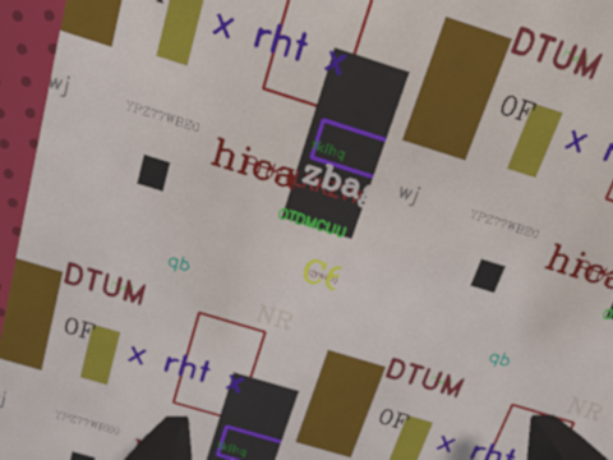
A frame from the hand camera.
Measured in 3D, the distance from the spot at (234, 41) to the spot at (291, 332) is 85 mm.
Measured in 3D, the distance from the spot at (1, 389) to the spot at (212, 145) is 102 mm.
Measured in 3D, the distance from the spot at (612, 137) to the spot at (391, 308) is 77 mm.
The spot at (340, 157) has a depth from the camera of 175 mm.
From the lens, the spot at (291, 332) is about 190 mm away.
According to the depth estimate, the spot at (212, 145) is 175 mm from the camera.
